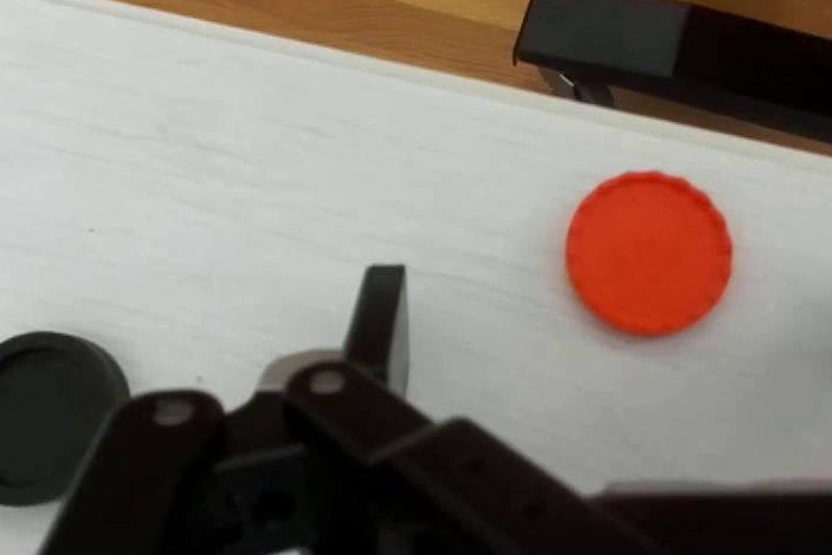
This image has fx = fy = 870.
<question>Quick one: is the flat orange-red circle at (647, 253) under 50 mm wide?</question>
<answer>yes</answer>
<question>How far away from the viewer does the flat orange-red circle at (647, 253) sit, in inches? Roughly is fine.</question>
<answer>7 in</answer>
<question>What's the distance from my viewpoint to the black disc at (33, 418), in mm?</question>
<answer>160 mm</answer>
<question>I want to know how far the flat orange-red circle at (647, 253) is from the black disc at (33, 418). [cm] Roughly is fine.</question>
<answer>12 cm</answer>
